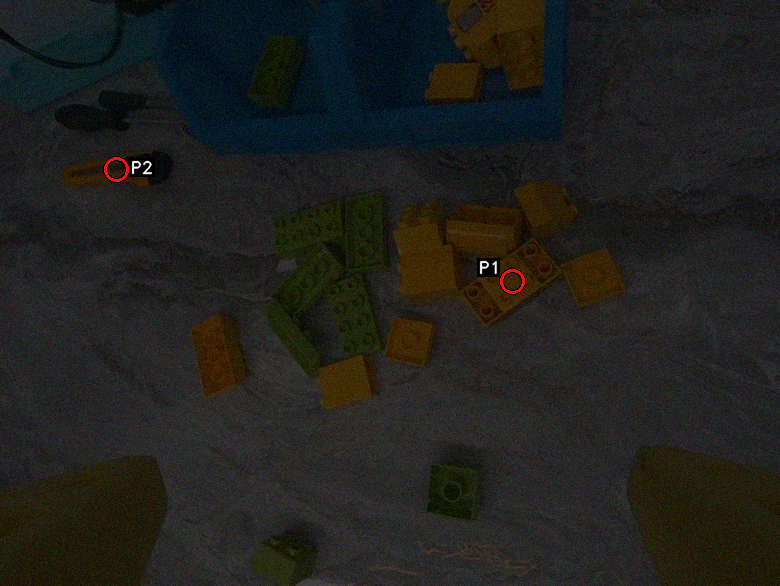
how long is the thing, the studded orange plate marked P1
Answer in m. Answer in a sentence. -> It's about 0.063 metres long.
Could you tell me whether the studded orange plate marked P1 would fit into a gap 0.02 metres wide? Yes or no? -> no
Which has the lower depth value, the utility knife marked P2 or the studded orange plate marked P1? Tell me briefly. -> Going with the studded orange plate.
